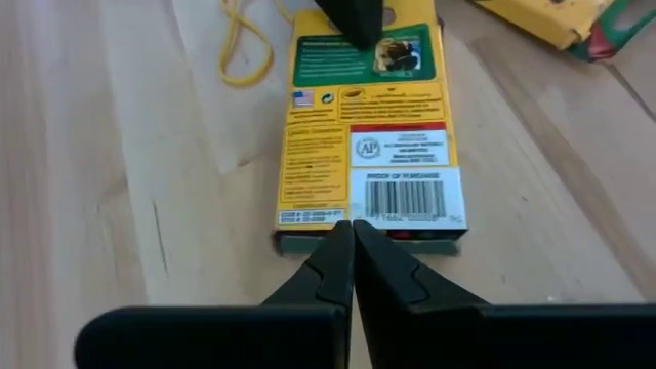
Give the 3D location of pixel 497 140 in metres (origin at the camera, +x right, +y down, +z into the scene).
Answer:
(0.072, -0.018, 0.139)

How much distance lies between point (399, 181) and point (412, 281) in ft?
0.208

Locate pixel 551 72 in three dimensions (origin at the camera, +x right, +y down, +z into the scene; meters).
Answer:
(0.098, -0.049, 0.144)

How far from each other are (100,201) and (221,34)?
4.26 inches

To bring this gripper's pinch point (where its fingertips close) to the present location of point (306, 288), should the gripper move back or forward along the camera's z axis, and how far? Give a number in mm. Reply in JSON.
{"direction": "back", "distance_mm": 46}

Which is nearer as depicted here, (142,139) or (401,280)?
(401,280)

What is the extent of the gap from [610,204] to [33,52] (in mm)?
316

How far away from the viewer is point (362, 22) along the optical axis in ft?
0.465

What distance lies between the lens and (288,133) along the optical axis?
0.460 feet

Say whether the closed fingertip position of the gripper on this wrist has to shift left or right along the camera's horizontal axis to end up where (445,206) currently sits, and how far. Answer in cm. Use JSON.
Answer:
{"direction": "right", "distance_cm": 3.3}

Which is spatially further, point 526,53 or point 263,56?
point 263,56

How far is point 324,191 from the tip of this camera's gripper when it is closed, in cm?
2.8

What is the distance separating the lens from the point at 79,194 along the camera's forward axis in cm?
16.7

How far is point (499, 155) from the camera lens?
137mm

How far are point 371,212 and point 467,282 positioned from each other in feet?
0.147

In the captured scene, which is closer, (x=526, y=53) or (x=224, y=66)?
(x=526, y=53)

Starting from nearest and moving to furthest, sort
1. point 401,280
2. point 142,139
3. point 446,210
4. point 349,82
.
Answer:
point 401,280 < point 446,210 < point 349,82 < point 142,139

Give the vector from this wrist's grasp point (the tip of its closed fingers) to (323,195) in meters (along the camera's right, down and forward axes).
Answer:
(-0.012, -0.014, 0.019)

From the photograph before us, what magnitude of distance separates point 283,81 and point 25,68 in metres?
0.170

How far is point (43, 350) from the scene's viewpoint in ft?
0.477

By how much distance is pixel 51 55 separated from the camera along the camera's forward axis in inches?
8.00

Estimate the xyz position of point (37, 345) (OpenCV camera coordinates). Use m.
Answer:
(-0.128, 0.072, 0.146)

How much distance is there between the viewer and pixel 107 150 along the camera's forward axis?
0.568 feet

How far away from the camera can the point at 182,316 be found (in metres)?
0.034

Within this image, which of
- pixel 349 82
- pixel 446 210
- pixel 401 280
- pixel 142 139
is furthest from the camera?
pixel 142 139

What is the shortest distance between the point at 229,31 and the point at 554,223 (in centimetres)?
18.2

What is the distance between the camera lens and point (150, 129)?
17.2 cm
